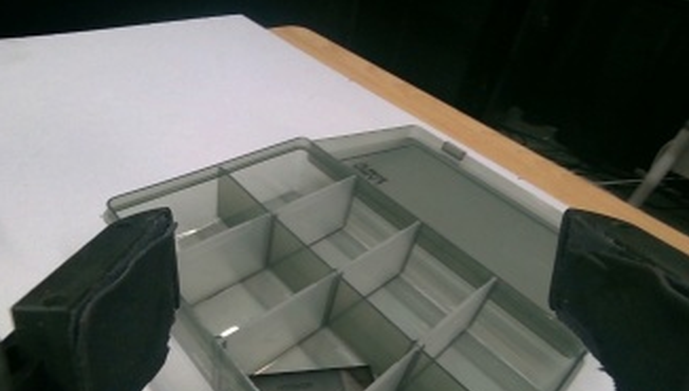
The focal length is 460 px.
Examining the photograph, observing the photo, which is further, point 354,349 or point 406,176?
point 406,176

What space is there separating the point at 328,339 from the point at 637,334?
0.169m

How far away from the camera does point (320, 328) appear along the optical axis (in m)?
0.231

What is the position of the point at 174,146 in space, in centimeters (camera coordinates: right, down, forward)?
(-12.5, -3.6, 33.4)

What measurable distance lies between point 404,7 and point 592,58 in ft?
2.300

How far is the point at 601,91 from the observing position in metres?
1.707

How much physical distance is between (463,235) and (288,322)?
15.8cm

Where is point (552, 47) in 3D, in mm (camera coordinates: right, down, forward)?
(761, -542, 1715)

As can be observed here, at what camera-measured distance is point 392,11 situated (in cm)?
161.9

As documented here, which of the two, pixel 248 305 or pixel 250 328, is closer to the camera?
pixel 250 328

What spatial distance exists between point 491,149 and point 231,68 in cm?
27.0

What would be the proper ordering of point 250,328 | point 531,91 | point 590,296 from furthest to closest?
point 531,91 > point 250,328 > point 590,296

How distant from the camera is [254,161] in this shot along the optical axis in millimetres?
271

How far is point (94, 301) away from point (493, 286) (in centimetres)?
20.2

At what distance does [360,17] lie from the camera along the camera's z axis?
5.081 ft

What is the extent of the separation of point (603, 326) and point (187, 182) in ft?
0.691

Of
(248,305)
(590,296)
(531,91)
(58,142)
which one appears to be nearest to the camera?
(590,296)

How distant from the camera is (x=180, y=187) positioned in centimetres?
24.2

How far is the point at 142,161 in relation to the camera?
313 mm

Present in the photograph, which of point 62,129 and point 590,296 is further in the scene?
point 62,129

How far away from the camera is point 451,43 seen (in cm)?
153.7

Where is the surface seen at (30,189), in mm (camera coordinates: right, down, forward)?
(-190, -4, 269)

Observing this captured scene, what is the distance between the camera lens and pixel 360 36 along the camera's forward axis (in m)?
1.605
